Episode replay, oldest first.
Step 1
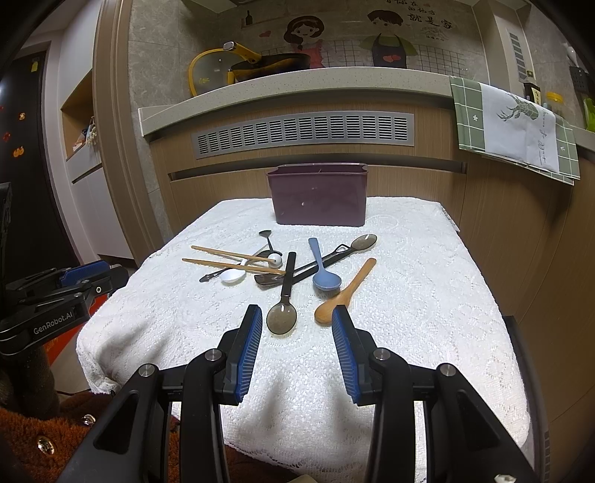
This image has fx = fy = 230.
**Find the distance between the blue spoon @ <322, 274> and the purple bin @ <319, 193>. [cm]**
16.8 cm

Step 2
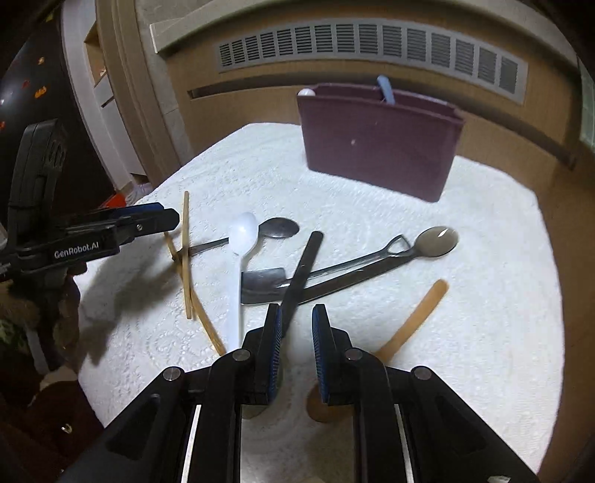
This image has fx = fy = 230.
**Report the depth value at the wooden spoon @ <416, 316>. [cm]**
14.4 cm

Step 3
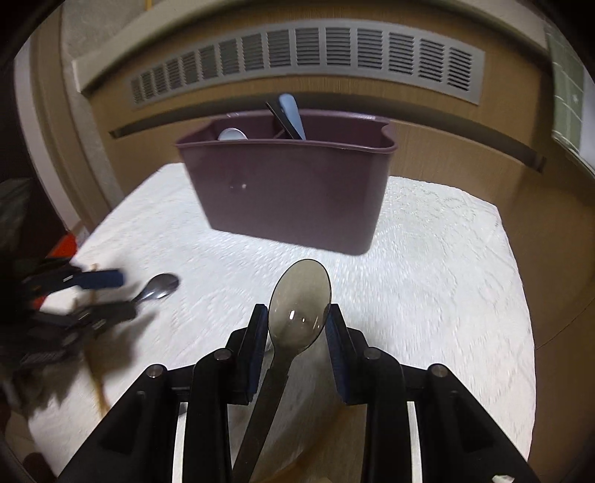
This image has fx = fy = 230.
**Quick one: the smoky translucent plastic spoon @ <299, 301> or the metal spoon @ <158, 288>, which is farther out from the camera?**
the metal spoon

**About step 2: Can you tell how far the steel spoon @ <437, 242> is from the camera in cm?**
17.4 cm

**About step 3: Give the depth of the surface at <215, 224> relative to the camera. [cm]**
23.2 cm

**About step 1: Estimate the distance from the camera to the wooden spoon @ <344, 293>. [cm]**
26.1 cm

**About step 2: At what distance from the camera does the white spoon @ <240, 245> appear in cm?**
19.9 cm

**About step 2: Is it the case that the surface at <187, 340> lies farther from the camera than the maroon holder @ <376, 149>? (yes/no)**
no

